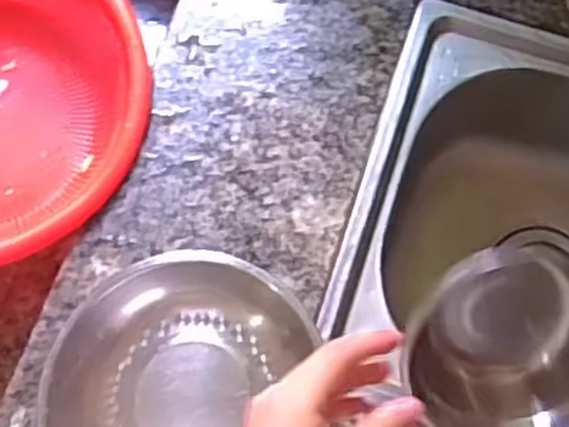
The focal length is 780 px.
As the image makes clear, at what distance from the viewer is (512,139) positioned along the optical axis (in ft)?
2.465

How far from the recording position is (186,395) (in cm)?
57.2

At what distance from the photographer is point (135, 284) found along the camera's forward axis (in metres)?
0.566

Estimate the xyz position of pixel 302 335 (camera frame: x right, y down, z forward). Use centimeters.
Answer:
(1.4, 8.2, 54.6)

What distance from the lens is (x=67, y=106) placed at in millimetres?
693

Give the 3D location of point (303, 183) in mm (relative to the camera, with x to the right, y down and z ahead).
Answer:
(16, -25, 605)

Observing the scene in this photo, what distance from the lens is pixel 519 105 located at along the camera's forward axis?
0.741m

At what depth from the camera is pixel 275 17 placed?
641 mm

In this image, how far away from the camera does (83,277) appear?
0.592 metres

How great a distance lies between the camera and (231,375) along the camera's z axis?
1.884 feet

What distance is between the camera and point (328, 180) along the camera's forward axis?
1.982ft

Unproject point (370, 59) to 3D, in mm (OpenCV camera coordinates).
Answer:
(72, -128, 629)
